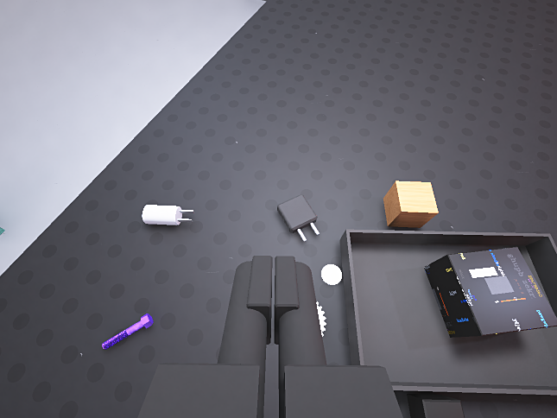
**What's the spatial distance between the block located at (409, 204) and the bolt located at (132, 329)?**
0.343 m

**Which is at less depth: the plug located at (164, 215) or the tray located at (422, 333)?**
the tray

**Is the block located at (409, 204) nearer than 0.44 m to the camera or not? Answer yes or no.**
yes

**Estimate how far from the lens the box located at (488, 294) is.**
0.255 m

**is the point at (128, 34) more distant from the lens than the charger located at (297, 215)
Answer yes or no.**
yes

